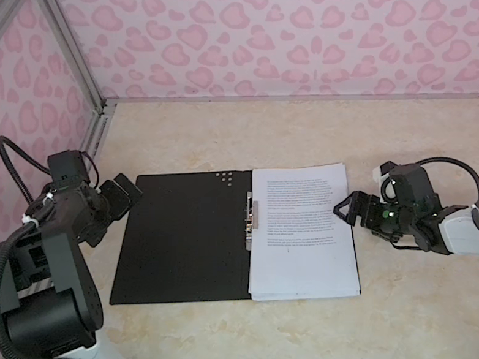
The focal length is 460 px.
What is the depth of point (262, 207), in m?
1.012
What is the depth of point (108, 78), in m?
1.216
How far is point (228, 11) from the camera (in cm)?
107.2
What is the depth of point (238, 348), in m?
0.839
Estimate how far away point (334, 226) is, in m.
0.978
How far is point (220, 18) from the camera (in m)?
1.081
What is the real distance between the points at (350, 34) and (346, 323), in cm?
65.5
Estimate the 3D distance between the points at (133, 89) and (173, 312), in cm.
62.9
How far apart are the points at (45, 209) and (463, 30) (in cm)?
96.7
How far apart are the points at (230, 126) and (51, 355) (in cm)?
73.7
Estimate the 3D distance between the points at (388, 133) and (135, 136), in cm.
64.4
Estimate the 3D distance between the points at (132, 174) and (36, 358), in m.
0.630
